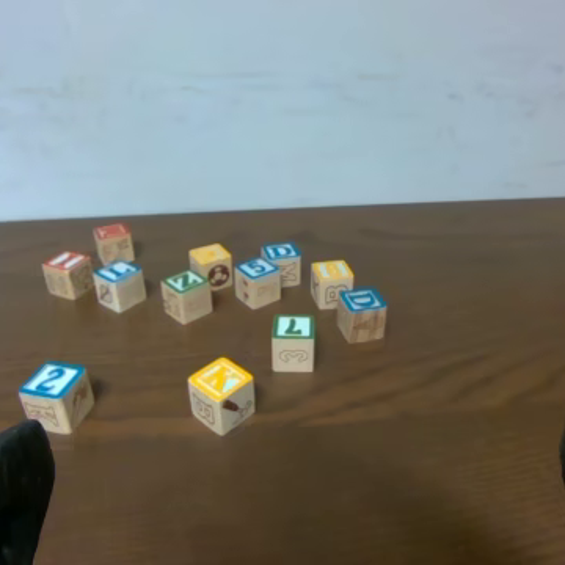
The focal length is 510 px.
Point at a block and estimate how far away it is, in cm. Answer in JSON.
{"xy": [222, 383], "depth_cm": 31.4}
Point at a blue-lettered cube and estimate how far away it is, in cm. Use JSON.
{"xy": [121, 291], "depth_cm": 42.2}
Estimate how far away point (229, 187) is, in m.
0.60
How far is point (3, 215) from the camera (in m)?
0.58
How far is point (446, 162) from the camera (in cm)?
62.6
